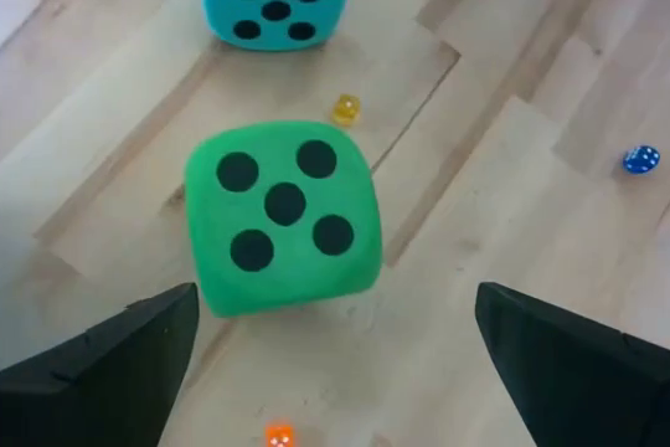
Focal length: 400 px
Tell me how the hand must move, in its own frame, to be at the bright green die. A rough figure will do. Answer: 2 centimetres left, then 0 centimetres up, then 6 centimetres forward
